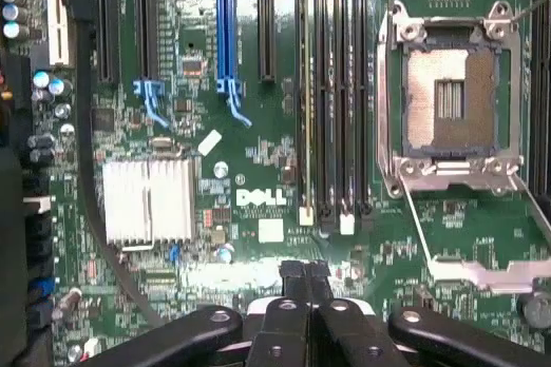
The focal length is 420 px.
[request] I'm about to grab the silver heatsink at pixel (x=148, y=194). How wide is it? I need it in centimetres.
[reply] 4.5
